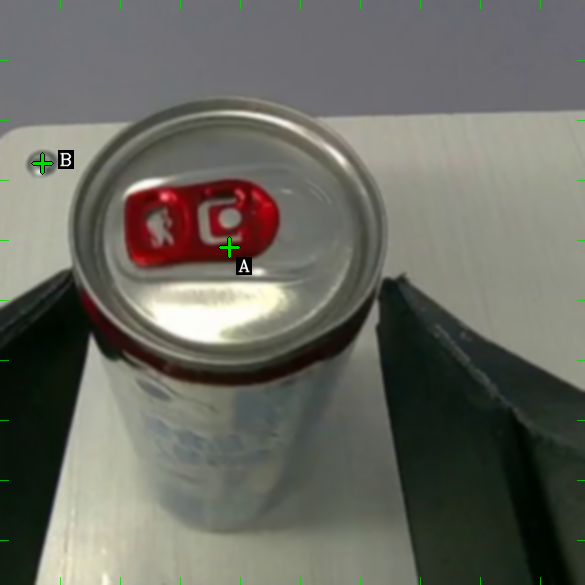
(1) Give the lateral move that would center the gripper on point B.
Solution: left by 0.083 metres
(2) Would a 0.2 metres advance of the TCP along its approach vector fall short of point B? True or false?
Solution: false
